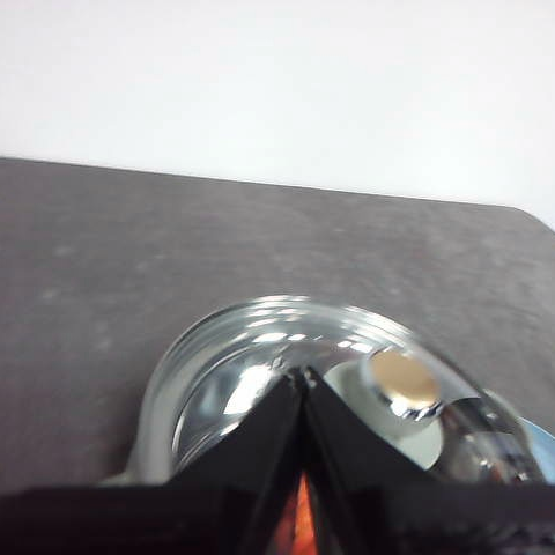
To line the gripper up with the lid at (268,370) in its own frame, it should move 2.2 centimetres to the left and 11.4 centimetres down.
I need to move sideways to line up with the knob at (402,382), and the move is 4.9 centimetres to the right.
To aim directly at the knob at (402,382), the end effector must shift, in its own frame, down.
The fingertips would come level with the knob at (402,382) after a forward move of 10.6 centimetres.
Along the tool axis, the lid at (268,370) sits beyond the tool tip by 20.0 centimetres.
